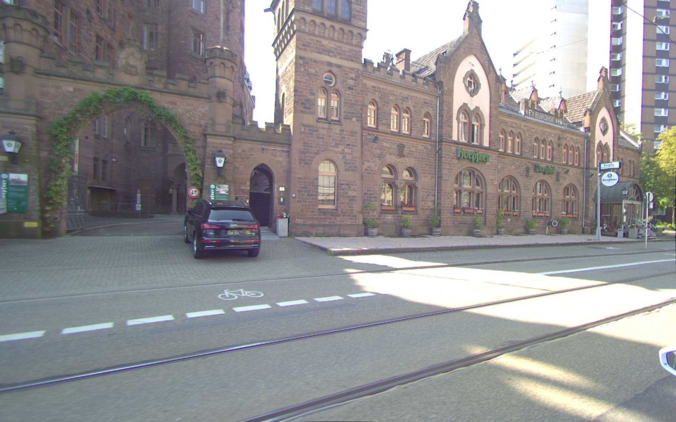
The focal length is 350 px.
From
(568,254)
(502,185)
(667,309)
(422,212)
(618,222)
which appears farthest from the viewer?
(618,222)

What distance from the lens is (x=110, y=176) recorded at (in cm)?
2451

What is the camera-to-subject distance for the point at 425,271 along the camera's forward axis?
9.52 metres

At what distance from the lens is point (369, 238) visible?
1537 centimetres

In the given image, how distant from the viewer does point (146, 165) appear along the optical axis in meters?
27.4

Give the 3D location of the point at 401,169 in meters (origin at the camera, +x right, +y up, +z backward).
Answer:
(3.29, 2.32, -18.83)

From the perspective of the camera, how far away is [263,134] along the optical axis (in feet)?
50.2

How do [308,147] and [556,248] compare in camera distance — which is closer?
[308,147]

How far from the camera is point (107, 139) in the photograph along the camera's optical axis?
79.7 feet

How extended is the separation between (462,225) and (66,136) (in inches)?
761

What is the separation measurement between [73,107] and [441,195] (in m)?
17.3

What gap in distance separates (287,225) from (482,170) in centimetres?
1325

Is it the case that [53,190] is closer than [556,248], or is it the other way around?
[53,190]

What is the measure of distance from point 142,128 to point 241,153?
59.8ft

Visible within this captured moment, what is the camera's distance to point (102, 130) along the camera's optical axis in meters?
24.0

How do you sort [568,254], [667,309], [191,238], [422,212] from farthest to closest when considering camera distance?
[422,212] > [568,254] > [191,238] > [667,309]

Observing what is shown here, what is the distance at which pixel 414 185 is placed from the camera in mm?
19477

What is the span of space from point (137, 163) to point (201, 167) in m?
16.8

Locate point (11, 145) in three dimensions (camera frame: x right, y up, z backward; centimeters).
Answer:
(-1069, 212, -1126)

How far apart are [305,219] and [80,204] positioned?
9439 millimetres

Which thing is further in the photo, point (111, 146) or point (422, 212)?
point (111, 146)

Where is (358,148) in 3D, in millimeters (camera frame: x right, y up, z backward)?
(901, 3048, -16902)

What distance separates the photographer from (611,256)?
14649 millimetres
